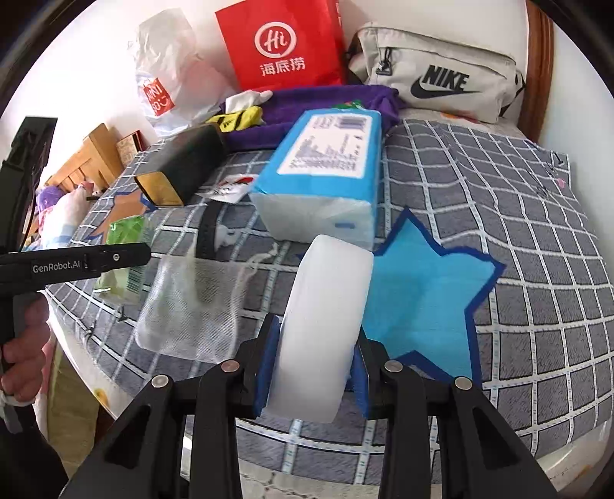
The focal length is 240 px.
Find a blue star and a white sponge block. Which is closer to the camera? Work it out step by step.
Blue star: at (427, 290), depth ≈ 15.1 cm
White sponge block: at (321, 326), depth ≈ 9.8 cm
Compare the depths: 9.8 < 15.1
Closer to the camera: white sponge block
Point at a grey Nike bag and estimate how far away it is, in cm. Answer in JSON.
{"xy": [461, 85], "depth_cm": 27.4}
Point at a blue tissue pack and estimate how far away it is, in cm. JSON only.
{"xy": [316, 186], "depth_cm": 15.3}
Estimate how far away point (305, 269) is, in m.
0.108
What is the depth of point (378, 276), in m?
0.165
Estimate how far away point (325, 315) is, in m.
0.100
